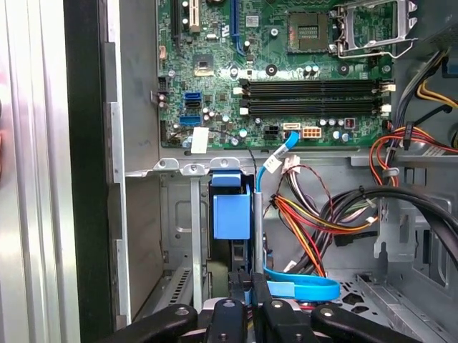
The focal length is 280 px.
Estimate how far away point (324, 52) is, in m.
0.292
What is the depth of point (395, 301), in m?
0.273
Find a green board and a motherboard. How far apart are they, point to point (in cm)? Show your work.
Green board: pixel (213, 51), depth ≈ 29.7 cm
Motherboard: pixel (253, 71), depth ≈ 29.7 cm
Offset in the image plane ≈ 4.7 cm
Depth offset = 29.7 - 29.7 = 0.0 cm
Straight-line distance = √(offset in the image plane² + depth offset²) = √(4.7² + 0.0²) = 4.7 cm
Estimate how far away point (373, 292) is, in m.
0.272
